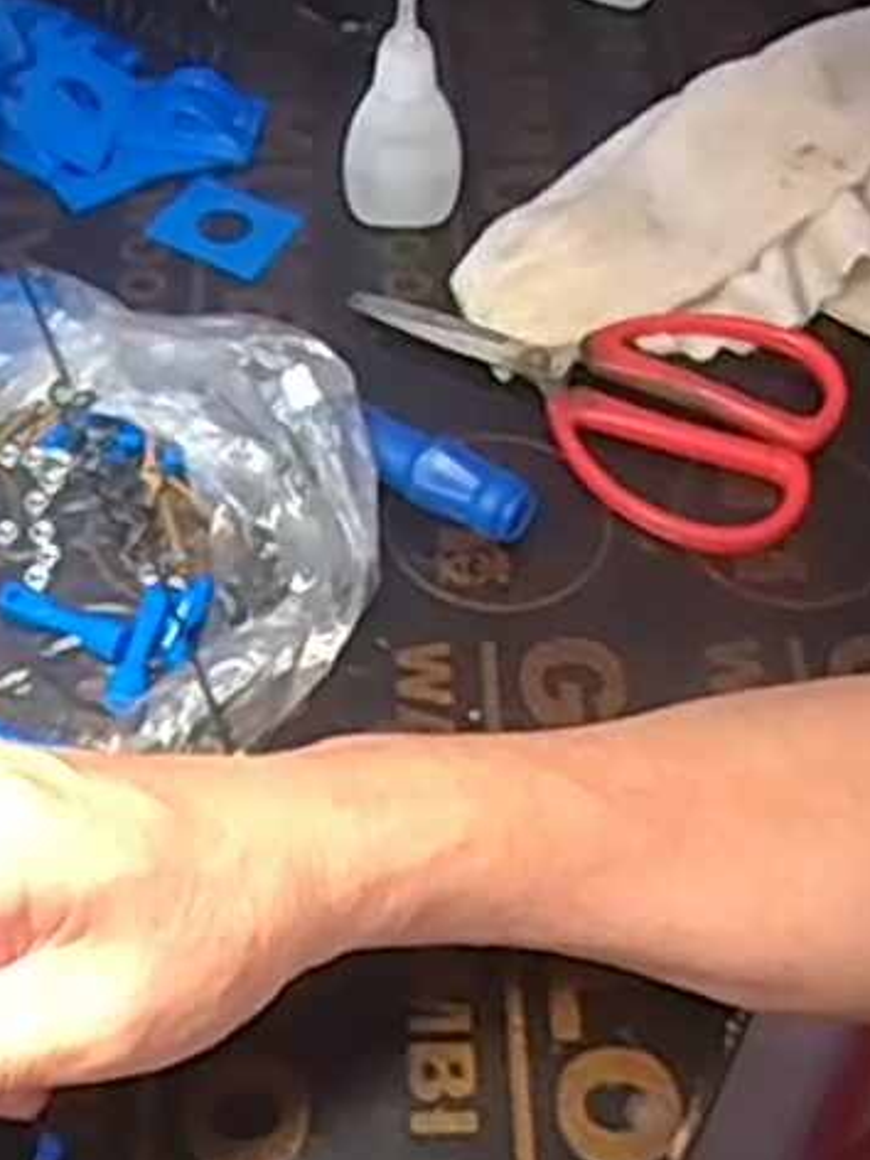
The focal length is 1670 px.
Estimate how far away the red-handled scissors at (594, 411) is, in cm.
49.9
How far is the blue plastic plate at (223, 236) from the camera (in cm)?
53.6
